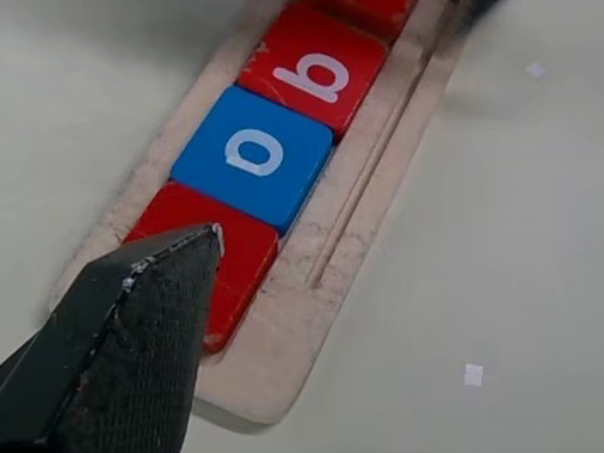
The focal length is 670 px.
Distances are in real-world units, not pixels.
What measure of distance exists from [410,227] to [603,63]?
85 millimetres

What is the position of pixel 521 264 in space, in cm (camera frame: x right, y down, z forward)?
(5.7, 1.0, 17.0)

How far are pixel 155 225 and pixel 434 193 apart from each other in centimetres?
7.1

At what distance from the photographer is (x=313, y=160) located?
171mm

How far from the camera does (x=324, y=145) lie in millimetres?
173

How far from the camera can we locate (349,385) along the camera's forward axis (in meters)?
0.16

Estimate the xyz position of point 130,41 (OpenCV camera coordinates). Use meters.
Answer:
(-0.047, -0.051, 0.191)

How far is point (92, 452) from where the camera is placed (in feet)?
0.22

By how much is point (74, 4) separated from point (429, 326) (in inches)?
5.22

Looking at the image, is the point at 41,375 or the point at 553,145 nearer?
the point at 41,375

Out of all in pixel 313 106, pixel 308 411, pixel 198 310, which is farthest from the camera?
pixel 313 106

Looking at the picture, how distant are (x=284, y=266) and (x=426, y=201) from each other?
0.04m

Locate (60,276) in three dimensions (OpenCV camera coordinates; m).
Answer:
(-0.055, 0.011, 0.163)

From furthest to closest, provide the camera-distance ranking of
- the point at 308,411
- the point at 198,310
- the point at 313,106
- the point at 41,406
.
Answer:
1. the point at 313,106
2. the point at 308,411
3. the point at 198,310
4. the point at 41,406

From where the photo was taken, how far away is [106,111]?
0.18 metres

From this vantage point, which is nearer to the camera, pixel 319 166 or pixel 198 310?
pixel 198 310

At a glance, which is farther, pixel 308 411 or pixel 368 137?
pixel 368 137

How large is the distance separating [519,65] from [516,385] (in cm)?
9.6

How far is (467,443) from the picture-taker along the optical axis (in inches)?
5.97

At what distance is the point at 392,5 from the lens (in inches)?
7.33

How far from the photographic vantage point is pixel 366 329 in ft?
0.53

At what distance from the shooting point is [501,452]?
0.496 ft
